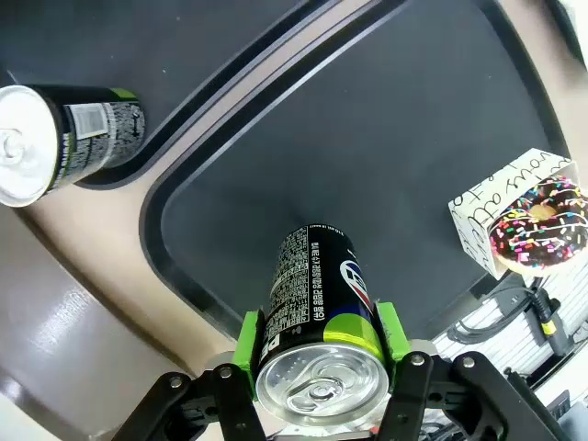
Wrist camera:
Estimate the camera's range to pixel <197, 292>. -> Estimated at 25.9 cm.
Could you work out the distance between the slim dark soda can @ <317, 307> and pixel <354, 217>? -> It comes to 13.3 cm.
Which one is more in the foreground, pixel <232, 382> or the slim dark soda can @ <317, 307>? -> Pixel <232, 382>, it seems.
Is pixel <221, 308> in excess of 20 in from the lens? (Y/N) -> N
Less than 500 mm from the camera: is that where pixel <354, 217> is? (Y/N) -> Y
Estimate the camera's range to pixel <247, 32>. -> The depth is 19.6 cm.
